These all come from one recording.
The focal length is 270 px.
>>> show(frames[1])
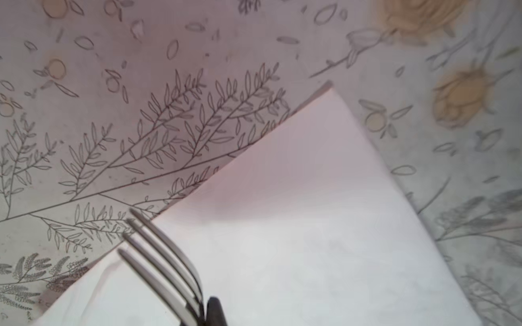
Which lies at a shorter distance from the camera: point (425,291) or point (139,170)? point (139,170)
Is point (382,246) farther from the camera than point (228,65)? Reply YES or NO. YES
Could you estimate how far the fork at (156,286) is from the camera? approx. 131mm
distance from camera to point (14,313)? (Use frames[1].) approx. 134mm
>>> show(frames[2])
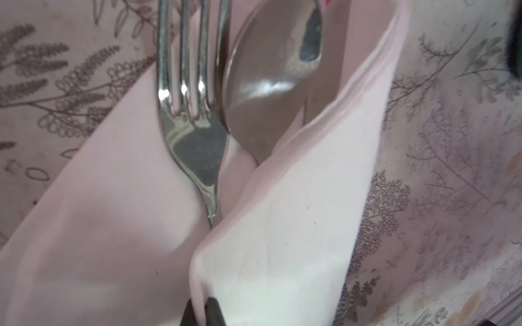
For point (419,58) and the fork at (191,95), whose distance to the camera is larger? point (419,58)
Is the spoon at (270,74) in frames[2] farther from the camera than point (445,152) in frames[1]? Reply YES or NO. NO
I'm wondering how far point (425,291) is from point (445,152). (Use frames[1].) approx. 62mm
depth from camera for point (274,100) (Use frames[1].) approx. 114mm
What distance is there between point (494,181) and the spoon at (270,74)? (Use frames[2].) approx. 247mm
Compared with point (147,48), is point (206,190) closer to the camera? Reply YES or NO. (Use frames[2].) NO
